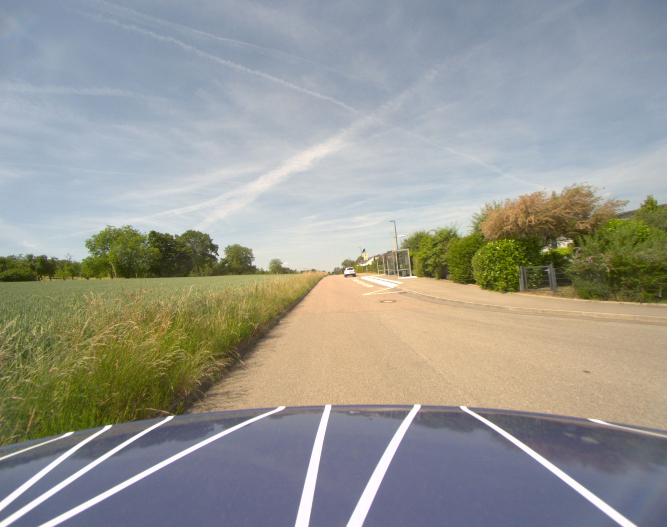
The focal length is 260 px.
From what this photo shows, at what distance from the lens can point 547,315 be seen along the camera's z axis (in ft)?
27.0

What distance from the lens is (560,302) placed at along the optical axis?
379 inches

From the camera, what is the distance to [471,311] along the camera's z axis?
380 inches

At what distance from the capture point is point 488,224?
1295 cm

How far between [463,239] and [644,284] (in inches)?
385

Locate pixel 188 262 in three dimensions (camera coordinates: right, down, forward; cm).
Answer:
(-4017, -11, 7193)

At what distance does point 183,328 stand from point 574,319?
10.1 m

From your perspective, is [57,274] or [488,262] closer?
[488,262]

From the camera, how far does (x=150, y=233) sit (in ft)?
221

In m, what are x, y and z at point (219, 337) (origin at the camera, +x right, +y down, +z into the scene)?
(-1.86, 1.20, 4.18)

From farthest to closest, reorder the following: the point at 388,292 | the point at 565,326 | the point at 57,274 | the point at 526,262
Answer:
the point at 57,274, the point at 388,292, the point at 526,262, the point at 565,326

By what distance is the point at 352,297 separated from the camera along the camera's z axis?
610 inches

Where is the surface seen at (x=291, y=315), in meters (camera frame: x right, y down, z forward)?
(-1.66, 2.05, 10.20)

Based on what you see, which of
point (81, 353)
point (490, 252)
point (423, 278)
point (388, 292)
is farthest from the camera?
point (423, 278)

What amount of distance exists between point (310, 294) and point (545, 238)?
13.5 metres

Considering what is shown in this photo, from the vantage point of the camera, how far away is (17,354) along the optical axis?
9.55 ft

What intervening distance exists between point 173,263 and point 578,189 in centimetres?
7721

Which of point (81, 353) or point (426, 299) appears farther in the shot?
point (426, 299)

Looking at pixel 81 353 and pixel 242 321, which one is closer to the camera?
pixel 81 353

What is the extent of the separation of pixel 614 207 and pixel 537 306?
556 centimetres

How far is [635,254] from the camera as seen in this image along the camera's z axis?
30.1 ft

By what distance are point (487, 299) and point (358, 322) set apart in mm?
6302

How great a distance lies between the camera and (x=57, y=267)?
76.7 m
